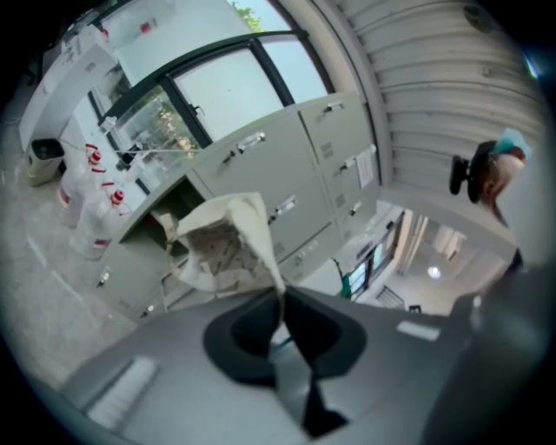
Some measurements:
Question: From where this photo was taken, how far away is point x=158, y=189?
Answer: About 34.0 centimeters

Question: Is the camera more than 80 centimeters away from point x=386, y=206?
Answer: Yep

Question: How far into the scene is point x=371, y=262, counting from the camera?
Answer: About 309.9 centimeters

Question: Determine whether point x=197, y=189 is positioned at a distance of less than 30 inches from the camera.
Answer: Yep

